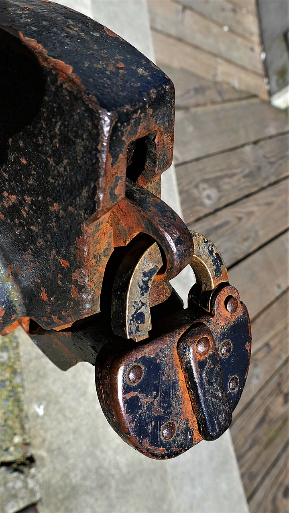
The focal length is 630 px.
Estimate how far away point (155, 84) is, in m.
0.235
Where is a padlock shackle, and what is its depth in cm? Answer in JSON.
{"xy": [206, 270], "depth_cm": 27.2}
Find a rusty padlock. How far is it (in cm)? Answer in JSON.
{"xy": [174, 358], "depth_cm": 26.2}
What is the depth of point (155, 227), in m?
0.239
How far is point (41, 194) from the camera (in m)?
0.248
